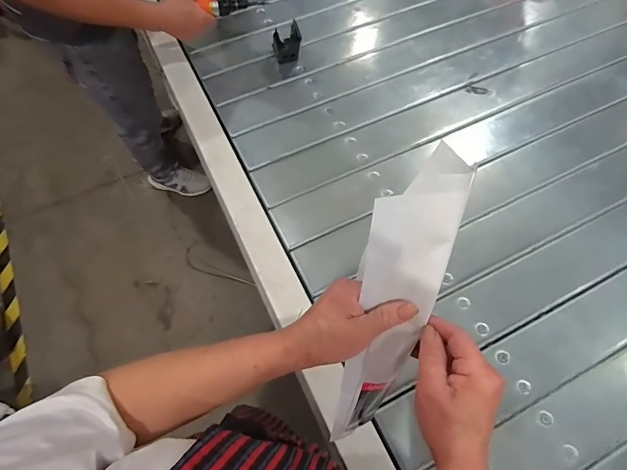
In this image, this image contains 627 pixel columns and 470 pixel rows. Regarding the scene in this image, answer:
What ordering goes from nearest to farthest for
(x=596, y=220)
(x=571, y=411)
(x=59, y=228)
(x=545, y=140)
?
(x=571, y=411) → (x=596, y=220) → (x=545, y=140) → (x=59, y=228)

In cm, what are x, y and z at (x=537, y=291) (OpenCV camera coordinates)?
(39.5, 9.9, 67.3)

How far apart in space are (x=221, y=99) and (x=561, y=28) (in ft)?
3.031

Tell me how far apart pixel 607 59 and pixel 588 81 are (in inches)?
2.96

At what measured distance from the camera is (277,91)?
91.6 cm

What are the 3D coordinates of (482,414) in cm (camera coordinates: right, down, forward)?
(12.1, 12.8, 27.3)

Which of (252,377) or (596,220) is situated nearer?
(252,377)

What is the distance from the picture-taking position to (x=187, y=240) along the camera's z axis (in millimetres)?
1519

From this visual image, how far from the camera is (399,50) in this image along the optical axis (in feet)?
3.423

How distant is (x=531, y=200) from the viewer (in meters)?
0.782

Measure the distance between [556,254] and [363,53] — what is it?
0.677 meters

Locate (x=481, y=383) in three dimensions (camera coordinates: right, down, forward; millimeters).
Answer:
(122, 107, 277)

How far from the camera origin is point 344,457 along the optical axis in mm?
551

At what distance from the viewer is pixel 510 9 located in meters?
1.085

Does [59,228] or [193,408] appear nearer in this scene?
[193,408]

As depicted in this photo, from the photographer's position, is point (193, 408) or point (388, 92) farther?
point (388, 92)

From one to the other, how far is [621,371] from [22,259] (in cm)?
190.0

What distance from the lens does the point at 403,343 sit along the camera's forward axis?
33.3cm

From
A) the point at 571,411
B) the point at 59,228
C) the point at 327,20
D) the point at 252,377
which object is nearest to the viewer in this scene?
the point at 252,377

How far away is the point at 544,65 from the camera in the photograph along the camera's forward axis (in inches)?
38.34

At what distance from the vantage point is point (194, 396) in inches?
12.73

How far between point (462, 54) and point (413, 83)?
0.188m

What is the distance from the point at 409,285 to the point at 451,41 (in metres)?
1.010
